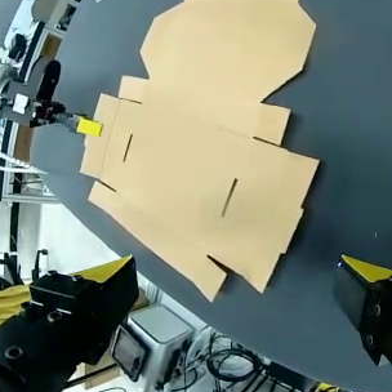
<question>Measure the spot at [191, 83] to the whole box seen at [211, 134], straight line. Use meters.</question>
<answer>roughly 0.081m</answer>
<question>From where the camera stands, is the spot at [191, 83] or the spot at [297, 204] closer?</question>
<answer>the spot at [297, 204]</answer>
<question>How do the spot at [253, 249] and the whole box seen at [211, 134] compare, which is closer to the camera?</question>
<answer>the spot at [253, 249]</answer>
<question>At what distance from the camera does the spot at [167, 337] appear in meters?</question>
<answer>roughly 1.038m</answer>
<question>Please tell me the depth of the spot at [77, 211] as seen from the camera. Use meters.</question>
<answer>roughly 0.497m</answer>
